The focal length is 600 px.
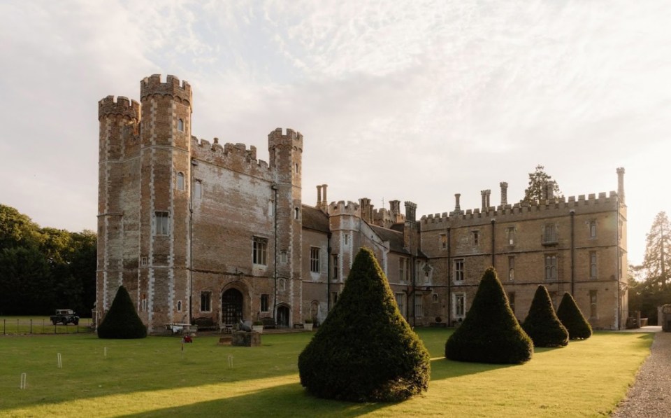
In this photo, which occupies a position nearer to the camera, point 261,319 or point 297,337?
point 297,337

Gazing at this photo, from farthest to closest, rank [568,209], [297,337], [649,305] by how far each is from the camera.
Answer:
[649,305] → [568,209] → [297,337]

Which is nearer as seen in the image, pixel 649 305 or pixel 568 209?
pixel 568 209

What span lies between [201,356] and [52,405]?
355 inches

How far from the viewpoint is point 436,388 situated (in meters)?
13.2

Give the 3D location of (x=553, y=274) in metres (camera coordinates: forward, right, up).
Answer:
(45.56, 16.72, -5.03)

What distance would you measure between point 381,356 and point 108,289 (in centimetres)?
2682

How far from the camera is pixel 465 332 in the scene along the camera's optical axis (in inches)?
750

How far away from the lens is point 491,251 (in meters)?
48.6

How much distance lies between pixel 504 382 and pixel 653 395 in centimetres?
316

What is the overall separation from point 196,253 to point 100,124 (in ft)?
33.7

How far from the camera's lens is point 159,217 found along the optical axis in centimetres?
3269

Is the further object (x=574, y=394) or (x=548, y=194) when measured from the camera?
(x=548, y=194)

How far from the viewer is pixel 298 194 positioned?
41406 mm

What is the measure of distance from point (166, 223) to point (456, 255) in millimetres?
26693

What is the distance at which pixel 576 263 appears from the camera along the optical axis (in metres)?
44.5

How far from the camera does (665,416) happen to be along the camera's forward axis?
10711 millimetres

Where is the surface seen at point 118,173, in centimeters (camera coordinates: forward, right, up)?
(3534, -1288, 212)

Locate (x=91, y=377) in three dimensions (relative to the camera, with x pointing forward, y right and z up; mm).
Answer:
(14375, -5882, -4051)

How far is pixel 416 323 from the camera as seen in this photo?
50906 mm

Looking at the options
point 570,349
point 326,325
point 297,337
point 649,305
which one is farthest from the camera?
point 649,305

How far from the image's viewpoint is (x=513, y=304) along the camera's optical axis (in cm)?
4697

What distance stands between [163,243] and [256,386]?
68.2 feet
